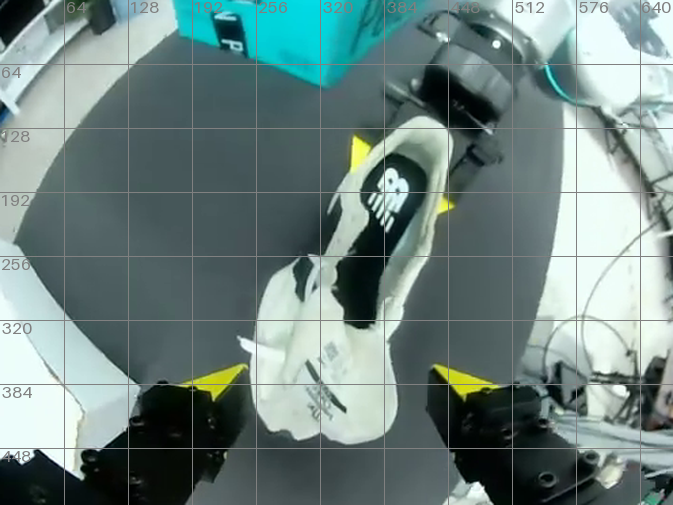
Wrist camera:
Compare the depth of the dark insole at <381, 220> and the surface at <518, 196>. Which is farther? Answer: surface at <518, 196>
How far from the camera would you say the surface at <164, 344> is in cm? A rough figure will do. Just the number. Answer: 24
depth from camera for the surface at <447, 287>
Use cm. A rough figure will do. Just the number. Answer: 30
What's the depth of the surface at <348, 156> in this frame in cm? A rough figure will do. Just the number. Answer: 31
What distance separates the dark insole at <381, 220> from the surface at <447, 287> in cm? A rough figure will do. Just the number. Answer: 11
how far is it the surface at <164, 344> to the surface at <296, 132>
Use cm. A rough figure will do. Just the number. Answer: 27
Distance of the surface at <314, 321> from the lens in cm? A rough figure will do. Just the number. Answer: 18
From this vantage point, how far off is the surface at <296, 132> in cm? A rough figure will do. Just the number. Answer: 31
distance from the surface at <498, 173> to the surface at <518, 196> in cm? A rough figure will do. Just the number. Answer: 5
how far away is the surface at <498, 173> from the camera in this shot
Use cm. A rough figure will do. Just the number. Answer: 35
